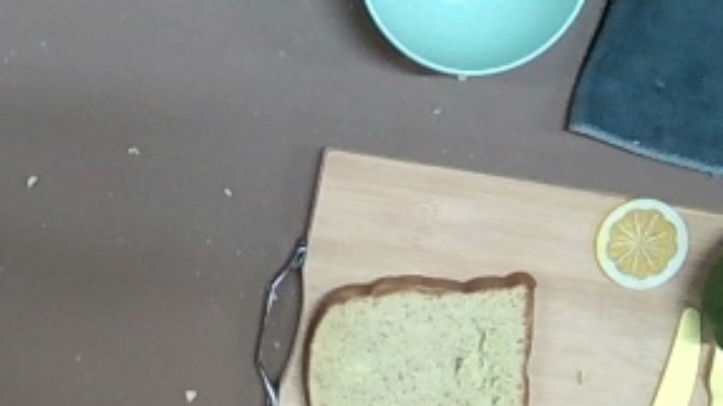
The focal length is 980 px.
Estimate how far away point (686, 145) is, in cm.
60.5
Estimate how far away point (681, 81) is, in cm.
59.7
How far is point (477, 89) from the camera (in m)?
0.600
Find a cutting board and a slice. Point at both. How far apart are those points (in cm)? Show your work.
Cutting board: pixel (389, 218), depth: about 60.3 cm
Slice: pixel (416, 361), depth: about 60.7 cm
Offset across the image: about 9.1 cm
Depth offset = 60.7 - 60.3 = 0.4 cm
Distance = sqrt(offset across the image^2 + depth offset^2) = sqrt(9.1^2 + 0.4^2) = 9.1 cm
